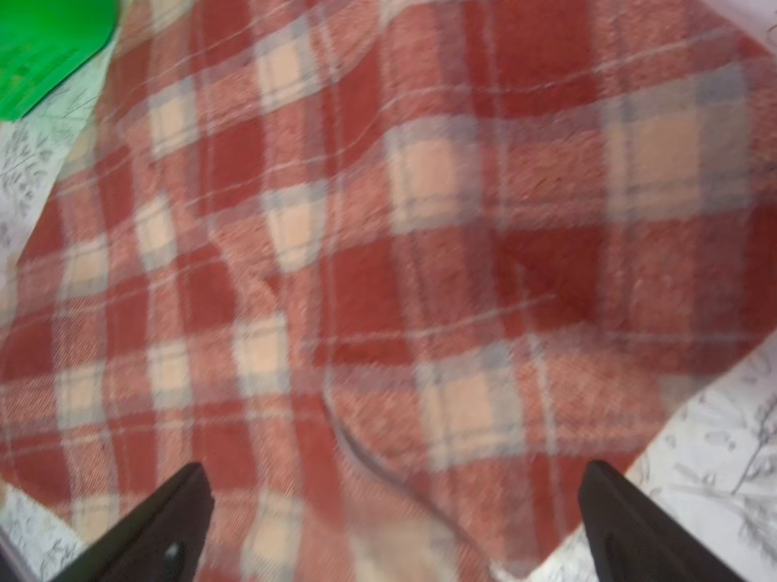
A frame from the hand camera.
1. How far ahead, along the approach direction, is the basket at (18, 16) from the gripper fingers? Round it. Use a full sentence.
To be level with the basket at (18, 16), the gripper must still advance 0.24 meters.
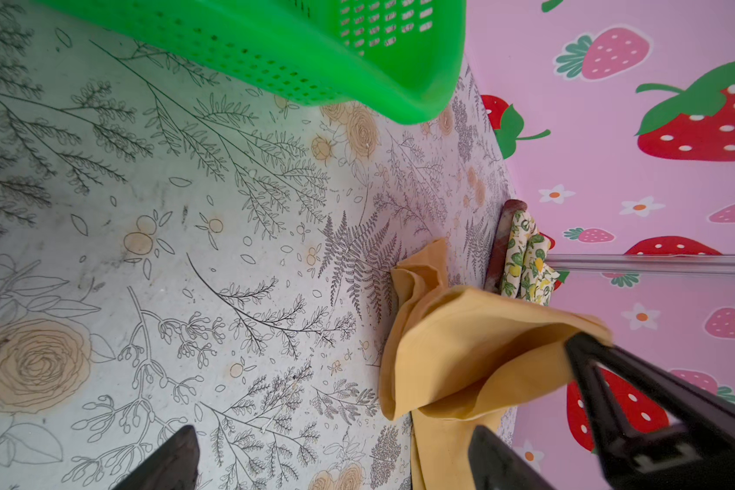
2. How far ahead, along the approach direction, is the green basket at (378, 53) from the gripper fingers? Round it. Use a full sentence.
To be level with the green basket at (378, 53), the gripper must still advance 0.18 meters.
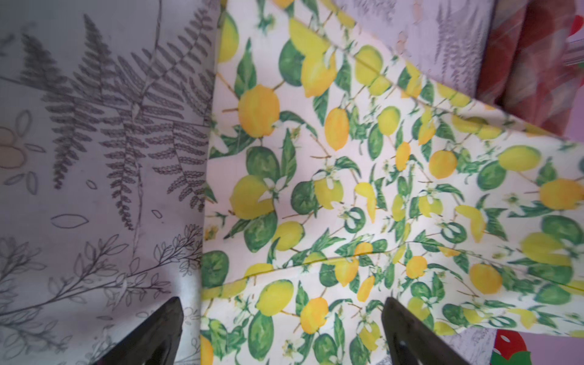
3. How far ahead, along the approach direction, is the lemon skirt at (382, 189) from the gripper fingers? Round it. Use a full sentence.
To be level with the lemon skirt at (382, 189), the gripper must still advance 0.08 meters.
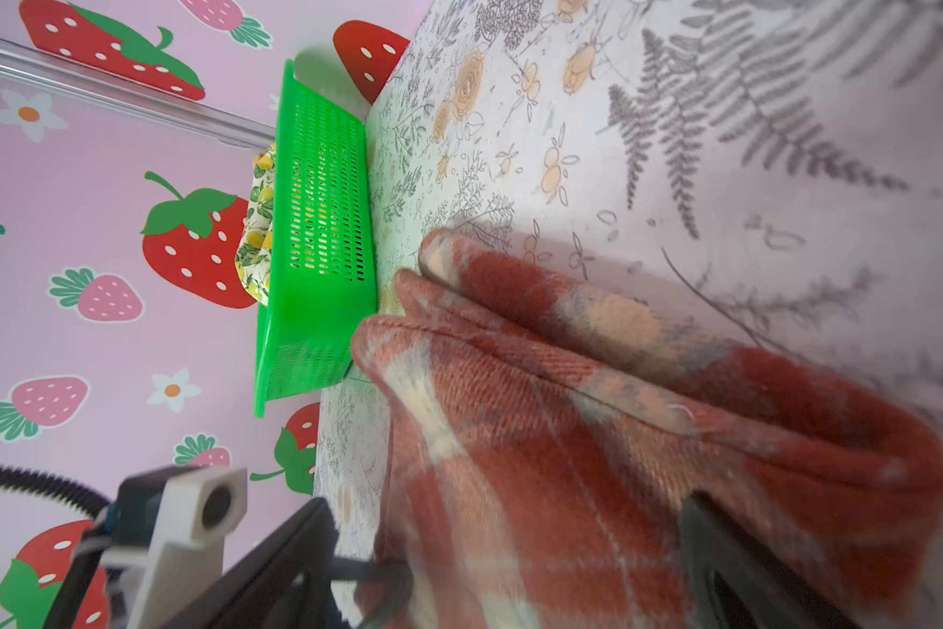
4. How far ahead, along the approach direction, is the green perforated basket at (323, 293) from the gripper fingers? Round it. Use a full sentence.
To be level with the green perforated basket at (323, 293), the gripper must still advance 0.25 meters.
